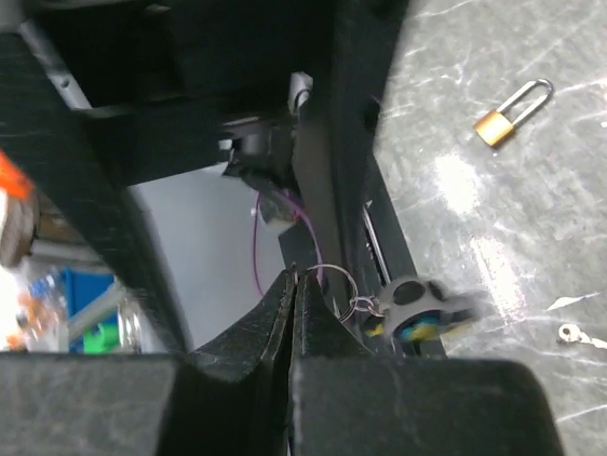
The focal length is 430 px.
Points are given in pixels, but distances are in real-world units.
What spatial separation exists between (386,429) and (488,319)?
0.395m

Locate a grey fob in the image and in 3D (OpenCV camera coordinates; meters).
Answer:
[425, 305], at (0.043, 0.027, 0.149)

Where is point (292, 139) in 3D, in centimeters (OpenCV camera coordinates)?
(-1.2, -9.8, 47.3)

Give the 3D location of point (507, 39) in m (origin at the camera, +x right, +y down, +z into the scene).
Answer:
(0.202, -0.187, 0.413)

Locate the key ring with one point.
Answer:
(333, 284)

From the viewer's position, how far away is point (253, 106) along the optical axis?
0.484ft

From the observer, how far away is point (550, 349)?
34.7cm

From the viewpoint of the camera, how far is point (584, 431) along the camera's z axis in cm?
32.2

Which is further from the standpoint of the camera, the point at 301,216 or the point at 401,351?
the point at 301,216

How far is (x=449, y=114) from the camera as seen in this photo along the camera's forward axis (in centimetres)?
44.3

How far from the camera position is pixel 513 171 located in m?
0.389

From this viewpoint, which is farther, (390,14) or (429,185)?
(429,185)

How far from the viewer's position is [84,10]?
3.95 inches

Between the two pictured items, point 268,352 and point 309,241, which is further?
point 309,241

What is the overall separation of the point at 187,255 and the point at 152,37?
0.630 meters

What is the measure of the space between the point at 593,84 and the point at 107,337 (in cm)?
86.5

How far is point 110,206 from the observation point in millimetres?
114

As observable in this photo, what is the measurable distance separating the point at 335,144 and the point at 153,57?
0.057 metres

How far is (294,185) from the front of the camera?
1.680ft
